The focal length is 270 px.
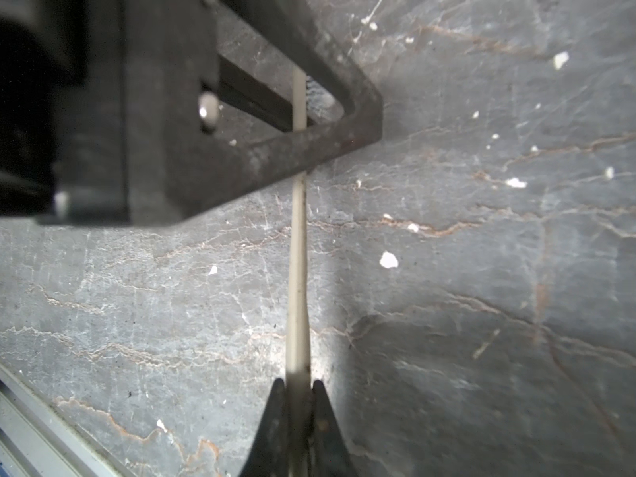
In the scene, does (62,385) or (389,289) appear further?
(62,385)

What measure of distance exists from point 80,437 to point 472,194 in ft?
0.906

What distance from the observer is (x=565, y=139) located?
0.106m

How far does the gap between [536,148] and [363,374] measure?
0.110 m

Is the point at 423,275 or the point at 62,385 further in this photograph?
the point at 62,385

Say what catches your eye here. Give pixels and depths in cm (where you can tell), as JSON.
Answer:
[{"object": "tabletop", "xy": [514, 330], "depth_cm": 10.3}, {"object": "toothbrush", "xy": [297, 264]}]

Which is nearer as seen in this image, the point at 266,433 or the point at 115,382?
the point at 266,433

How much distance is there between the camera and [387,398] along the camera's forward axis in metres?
0.114

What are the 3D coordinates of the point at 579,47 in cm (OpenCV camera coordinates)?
(9.9, -6.8, 10.8)

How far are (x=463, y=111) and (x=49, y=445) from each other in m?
0.331

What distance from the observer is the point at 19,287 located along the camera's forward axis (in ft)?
0.742

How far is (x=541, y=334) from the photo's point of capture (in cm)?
10.0

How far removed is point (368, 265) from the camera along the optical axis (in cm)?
12.4

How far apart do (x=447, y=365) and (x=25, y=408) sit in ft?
1.023

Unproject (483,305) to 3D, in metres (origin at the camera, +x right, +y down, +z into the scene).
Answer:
(0.064, 0.024, 0.107)

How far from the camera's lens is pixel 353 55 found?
0.462 feet

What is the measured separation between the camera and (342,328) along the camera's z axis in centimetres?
12.4

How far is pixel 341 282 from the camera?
12.7 centimetres
